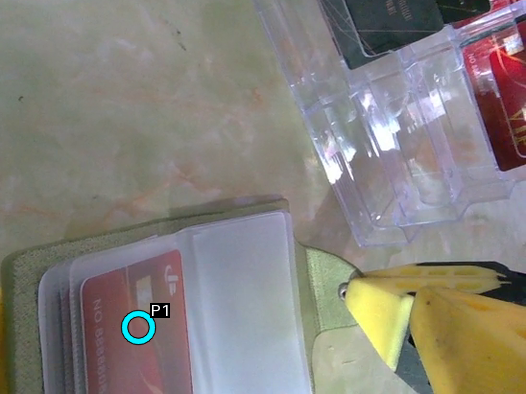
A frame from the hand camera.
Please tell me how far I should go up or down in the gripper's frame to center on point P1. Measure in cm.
1.8 centimetres down

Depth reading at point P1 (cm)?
10.4 centimetres

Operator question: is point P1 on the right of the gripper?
no

